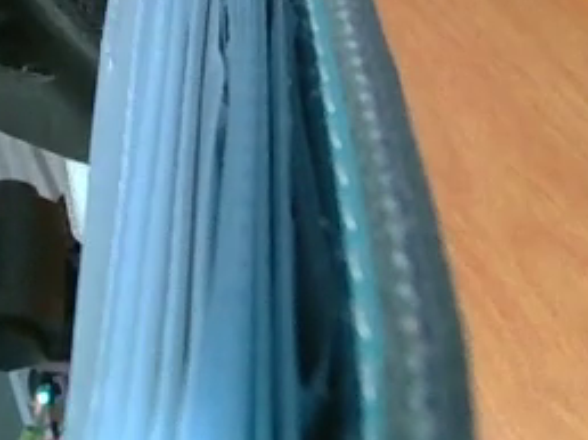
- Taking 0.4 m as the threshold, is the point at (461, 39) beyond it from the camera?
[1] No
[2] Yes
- 2
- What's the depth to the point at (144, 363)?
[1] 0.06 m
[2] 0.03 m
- 1
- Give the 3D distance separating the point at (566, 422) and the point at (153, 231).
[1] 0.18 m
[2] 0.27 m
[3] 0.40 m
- 3
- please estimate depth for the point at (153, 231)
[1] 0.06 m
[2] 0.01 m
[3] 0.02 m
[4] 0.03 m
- 1
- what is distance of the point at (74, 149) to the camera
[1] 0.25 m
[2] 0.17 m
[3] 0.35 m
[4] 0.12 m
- 4
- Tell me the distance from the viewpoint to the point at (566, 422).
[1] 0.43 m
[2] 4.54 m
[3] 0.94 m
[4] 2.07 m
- 1
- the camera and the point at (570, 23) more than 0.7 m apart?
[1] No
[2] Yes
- 1
